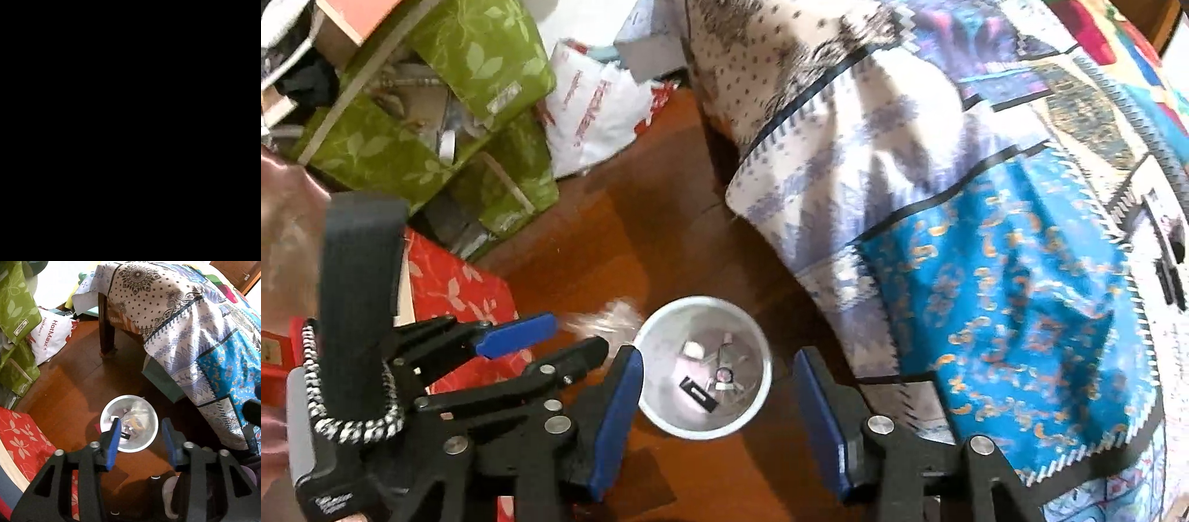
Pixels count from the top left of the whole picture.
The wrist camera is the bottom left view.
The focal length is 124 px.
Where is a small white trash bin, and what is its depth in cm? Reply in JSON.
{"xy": [110, 410], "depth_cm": 40.6}
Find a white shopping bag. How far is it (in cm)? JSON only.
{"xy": [51, 335], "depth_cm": 46.7}
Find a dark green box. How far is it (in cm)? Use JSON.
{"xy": [162, 381], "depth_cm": 57.8}
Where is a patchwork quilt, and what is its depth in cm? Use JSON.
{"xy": [212, 337], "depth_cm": 22.4}
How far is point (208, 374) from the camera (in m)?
0.26
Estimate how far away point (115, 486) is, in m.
0.45
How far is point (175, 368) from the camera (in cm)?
28.5
